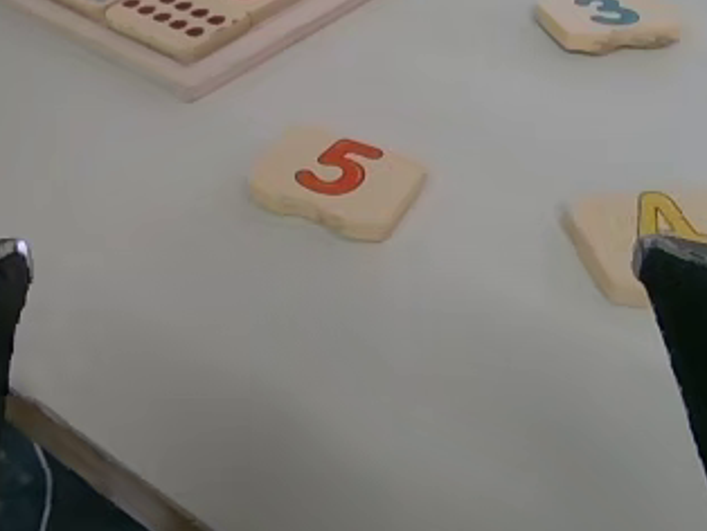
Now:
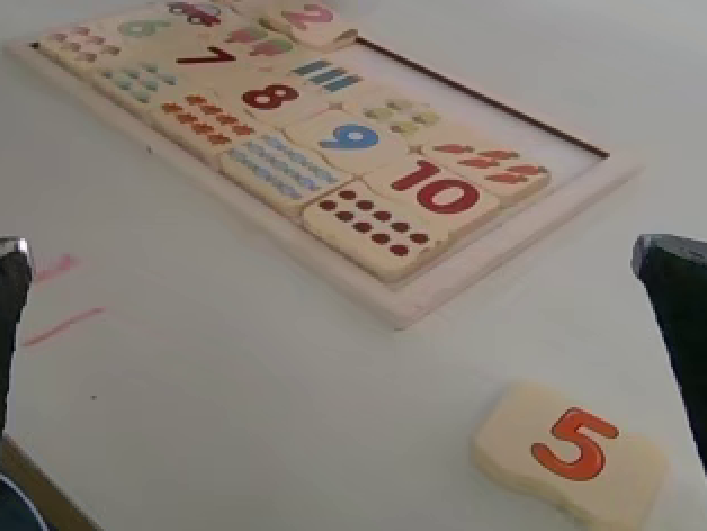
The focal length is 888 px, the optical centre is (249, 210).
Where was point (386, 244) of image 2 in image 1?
[183, 28]
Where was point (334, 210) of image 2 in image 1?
[136, 6]
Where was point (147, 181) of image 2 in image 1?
out of view
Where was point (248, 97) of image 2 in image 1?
out of view
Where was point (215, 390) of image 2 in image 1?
[4, 166]
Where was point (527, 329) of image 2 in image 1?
[316, 86]
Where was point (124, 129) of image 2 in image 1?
out of view
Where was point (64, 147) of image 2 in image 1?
out of view
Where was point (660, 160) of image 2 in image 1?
out of view
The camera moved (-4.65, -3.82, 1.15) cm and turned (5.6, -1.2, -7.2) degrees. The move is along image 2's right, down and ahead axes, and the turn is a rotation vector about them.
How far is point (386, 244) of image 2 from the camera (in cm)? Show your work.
Same point in image 1: (183, 28)
Lens distortion: small
With the camera's turn undone = (183, 28) rotated by (-5.6, 1.2, 7.2) degrees = (220, 111)
Parallax in x = 220 - 386 = -166 px
Pixels from centre = 220 - 249 = -29 px
Depth = (focal length × move right - pixels from centre × move ahead) / parallax = (888 × (-4.65) - (-29) × 1.15) / (-166) = (-4129.2 - (-33.35)) / (-166) = -4095.85 / (-166) = 24.7 cm
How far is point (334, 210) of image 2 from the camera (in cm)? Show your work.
Same point in image 1: (136, 6)
Lens distortion: small
With the camera's turn undone = (136, 6) rotated by (-5.6, 1.2, 7.2) degrees = (177, 85)
Parallax in x = 177 - 334 = -157 px
Pixels from centre = 177 - 249 = -72 px
Depth = (focal length × move right - pixels from centre × move ahead) / parallax = (888 × (-4.65) - (-72) × 1.15) / (-157) = (-4129.2 - (-82.8)) / (-157) = -4046.4 / (-157) = 25.8 cm
